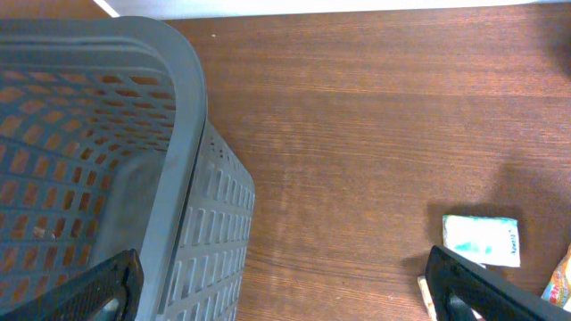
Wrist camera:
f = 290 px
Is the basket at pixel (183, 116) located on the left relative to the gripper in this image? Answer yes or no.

Yes

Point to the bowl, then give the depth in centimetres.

I can't answer that: there isn't a bowl in the photo.

